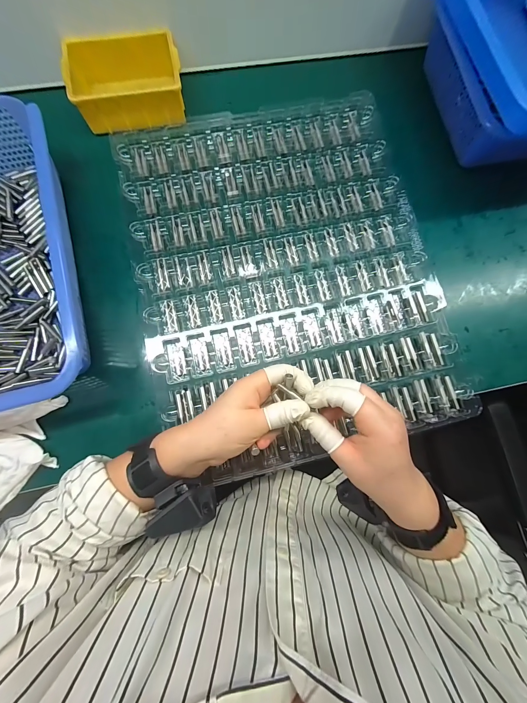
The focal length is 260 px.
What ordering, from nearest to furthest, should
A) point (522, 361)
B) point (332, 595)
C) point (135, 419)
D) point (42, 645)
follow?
point (42, 645), point (332, 595), point (135, 419), point (522, 361)

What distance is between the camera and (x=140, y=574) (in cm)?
23.4

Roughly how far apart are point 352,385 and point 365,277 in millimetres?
195

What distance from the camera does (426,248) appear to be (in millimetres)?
378

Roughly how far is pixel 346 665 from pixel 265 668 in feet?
0.187

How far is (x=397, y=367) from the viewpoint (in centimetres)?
34.0

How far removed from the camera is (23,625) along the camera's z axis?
18.2 cm

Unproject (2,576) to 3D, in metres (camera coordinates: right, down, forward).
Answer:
(-0.215, 0.186, 0.214)

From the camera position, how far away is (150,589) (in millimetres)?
224

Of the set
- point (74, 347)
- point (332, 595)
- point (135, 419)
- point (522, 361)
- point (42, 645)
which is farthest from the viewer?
point (522, 361)

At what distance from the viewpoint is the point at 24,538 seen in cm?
23.0

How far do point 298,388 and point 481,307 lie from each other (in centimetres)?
32.0

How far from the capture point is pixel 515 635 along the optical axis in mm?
215

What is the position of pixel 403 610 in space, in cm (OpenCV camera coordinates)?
(11.9, 22.1, 22.1)

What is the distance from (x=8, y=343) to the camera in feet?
1.075

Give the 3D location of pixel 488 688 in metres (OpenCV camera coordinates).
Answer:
(0.156, 0.233, 0.179)

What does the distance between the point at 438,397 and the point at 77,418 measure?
460 mm

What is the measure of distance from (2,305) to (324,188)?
0.463 m

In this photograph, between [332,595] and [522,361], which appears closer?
[332,595]

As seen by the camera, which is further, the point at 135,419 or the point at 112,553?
the point at 135,419

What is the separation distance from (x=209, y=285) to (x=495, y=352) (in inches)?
16.08

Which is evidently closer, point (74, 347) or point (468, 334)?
point (74, 347)

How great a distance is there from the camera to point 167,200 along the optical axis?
36.7cm
